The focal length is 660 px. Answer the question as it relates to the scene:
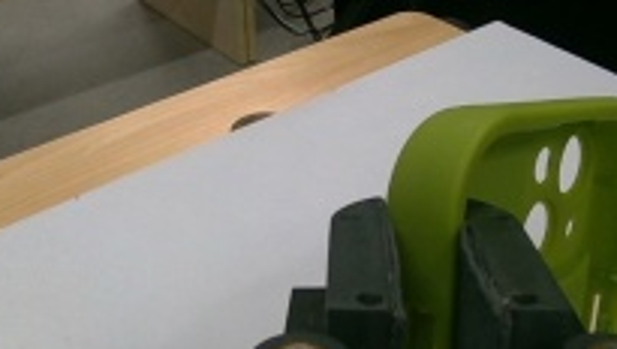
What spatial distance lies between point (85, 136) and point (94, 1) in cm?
177.9

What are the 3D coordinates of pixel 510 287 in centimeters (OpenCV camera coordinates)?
(2.5, 1.4, 7.7)

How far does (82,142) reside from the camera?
0.48 m

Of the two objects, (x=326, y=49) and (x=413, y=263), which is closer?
(x=413, y=263)

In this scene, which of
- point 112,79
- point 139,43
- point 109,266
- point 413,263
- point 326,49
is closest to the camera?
point 413,263

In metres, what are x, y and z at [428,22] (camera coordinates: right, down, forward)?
(0.118, -0.147, 0.638)

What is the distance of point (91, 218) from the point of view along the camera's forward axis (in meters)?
0.38

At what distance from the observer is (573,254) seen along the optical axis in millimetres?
150

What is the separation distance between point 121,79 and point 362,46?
1274 mm

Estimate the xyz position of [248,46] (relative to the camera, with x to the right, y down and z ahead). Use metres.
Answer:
(-0.158, -0.342, 1.797)

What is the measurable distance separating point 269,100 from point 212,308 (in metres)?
0.23

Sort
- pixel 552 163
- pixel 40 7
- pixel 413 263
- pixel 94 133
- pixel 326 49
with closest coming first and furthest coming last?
pixel 413 263 < pixel 552 163 < pixel 94 133 < pixel 326 49 < pixel 40 7

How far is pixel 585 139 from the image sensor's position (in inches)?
5.51

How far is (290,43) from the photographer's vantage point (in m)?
1.86

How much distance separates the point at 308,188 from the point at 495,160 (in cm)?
28.5

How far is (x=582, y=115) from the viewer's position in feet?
0.41

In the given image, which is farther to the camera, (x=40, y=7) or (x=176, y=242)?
(x=40, y=7)

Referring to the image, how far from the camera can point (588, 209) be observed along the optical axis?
5.89 inches

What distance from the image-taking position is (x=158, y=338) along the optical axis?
31.5cm

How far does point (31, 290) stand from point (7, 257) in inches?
1.19

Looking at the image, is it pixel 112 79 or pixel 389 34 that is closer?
pixel 389 34

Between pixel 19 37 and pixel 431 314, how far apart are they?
80.47 inches

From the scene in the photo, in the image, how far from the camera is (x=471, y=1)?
1578 mm
